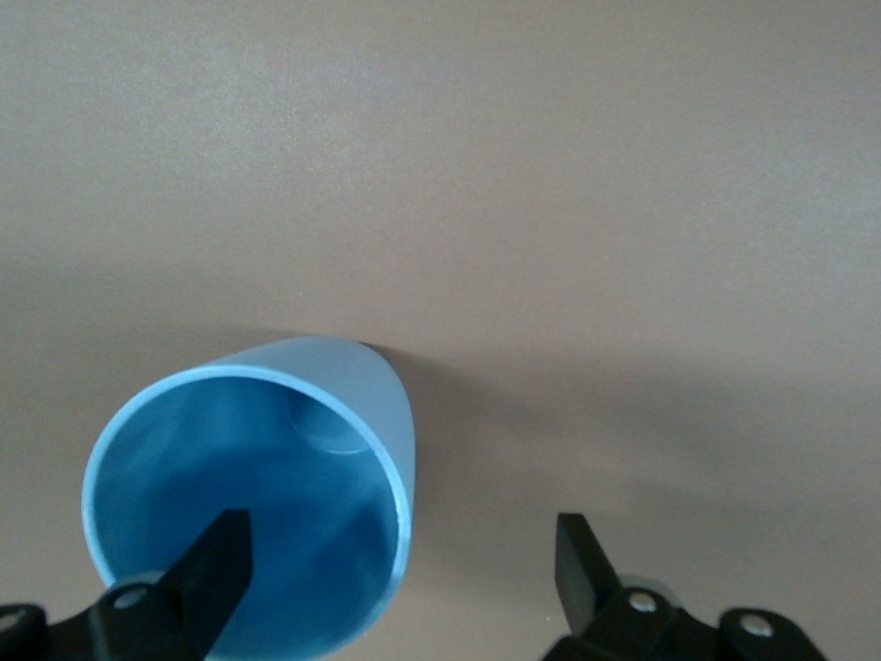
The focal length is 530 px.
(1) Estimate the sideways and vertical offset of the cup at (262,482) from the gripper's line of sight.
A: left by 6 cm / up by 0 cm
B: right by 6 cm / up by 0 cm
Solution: A
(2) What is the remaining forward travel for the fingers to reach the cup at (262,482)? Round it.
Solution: 3 cm.
